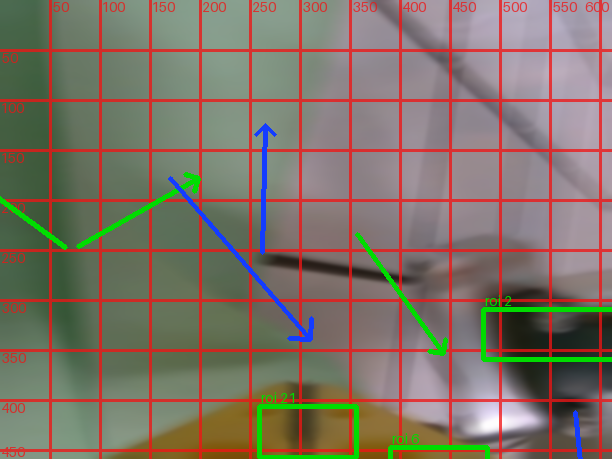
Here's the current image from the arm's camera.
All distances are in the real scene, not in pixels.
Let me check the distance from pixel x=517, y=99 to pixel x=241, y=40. approximately 21 cm
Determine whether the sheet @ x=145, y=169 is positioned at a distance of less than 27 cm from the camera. yes
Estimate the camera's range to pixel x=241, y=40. approximately 14 cm
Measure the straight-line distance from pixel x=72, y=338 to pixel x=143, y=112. approximately 6 cm
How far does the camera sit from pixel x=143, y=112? approximately 12 cm
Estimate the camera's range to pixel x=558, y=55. approximately 34 cm
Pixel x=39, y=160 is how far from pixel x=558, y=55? approximately 35 cm
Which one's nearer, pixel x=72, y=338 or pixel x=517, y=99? pixel x=72, y=338
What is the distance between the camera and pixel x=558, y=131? approximately 36 cm
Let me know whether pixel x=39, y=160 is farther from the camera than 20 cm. no
